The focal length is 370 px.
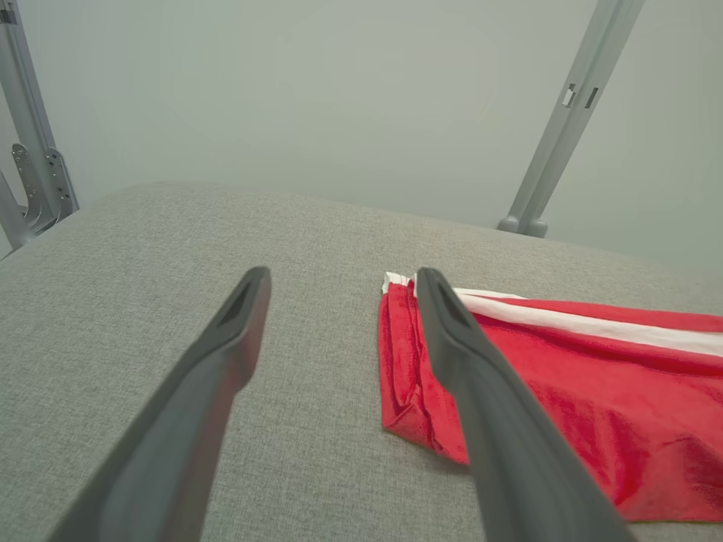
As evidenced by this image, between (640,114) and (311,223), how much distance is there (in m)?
0.570

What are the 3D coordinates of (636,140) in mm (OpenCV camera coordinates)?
(446, -213, 611)

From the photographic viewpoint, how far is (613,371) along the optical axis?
0.260 meters

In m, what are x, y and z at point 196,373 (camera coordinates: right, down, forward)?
(-0.033, 0.021, 0.072)

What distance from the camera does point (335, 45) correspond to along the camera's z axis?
0.531 metres

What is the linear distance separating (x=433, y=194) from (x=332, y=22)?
32.3 cm

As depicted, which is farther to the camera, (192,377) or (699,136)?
(699,136)

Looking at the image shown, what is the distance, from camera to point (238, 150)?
630 mm

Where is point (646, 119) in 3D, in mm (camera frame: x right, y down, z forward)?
(450, -240, 591)

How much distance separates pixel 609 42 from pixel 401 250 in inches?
18.73

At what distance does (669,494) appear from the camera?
196mm

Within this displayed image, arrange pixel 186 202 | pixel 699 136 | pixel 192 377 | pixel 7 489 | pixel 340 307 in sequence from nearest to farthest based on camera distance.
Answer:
pixel 192 377
pixel 7 489
pixel 340 307
pixel 186 202
pixel 699 136

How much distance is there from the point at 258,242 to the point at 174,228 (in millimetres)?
82

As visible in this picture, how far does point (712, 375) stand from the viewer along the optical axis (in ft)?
0.875

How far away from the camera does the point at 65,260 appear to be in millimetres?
272

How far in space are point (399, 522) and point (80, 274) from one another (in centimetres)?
27.3

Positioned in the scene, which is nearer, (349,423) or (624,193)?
(349,423)

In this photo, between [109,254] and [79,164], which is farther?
[79,164]

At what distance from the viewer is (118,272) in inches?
10.58

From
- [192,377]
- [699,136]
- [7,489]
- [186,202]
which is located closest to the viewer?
[192,377]

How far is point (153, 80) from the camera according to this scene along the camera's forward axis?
559 millimetres

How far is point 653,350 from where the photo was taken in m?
0.268

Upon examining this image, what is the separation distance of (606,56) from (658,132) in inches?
6.46
